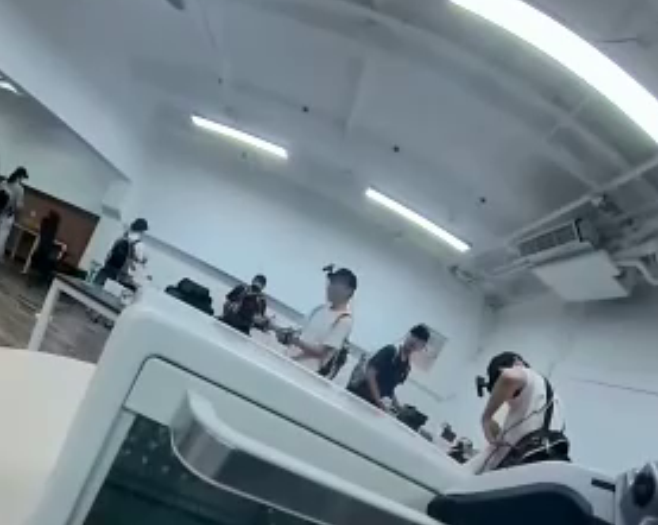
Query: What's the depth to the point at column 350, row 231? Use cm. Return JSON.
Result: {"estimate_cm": 530.5}
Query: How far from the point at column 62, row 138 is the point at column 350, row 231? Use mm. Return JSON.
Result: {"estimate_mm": 4223}
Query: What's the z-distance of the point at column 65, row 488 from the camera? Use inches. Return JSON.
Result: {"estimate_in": 4.8}
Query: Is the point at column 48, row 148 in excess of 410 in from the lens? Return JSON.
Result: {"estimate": false}
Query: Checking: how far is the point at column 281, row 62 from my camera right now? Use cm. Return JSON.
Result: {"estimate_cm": 373.1}
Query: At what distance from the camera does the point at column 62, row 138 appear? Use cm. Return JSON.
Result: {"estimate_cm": 433.7}
